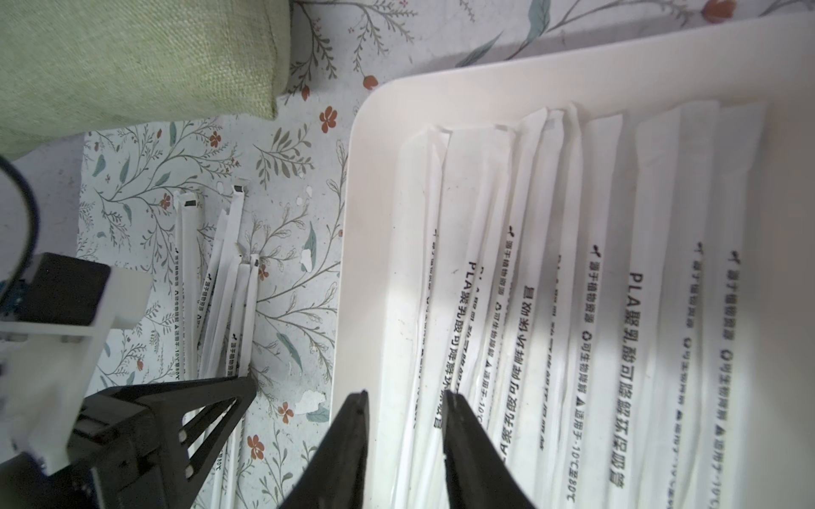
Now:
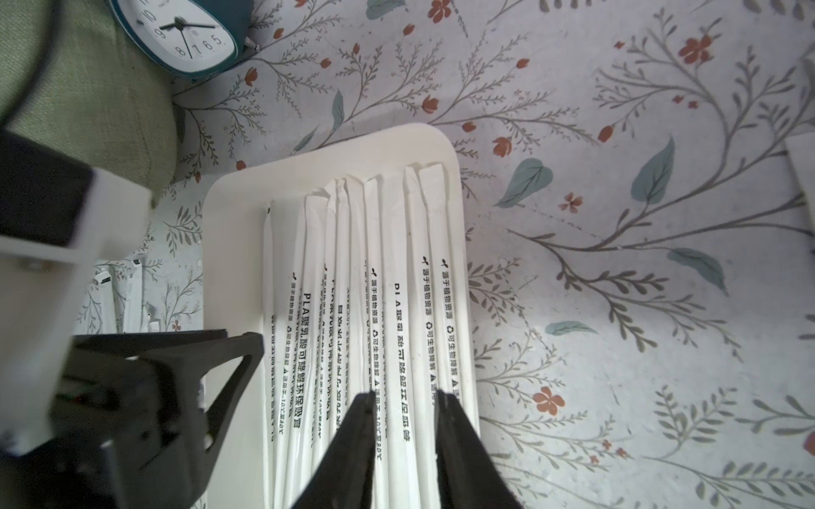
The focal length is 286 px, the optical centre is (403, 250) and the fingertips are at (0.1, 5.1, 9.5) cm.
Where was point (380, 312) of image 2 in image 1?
[601, 308]
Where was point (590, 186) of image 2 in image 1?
out of view
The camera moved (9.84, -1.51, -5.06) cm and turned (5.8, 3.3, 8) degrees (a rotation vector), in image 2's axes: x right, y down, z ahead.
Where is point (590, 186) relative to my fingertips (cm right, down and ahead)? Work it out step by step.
Same point in image 1: out of view, so can't triangulate
Estimated depth ≈ 15.5 cm
Right of the camera ≈ 10.2 cm
Down from the camera ≈ -3.3 cm
From the fingertips = (right, down, depth) - fingertips = (10.2, -3.3, 15.5) - (0.1, 5.1, 9.5) = (10.1, -8.4, 6.0) cm
Between the fingers? no
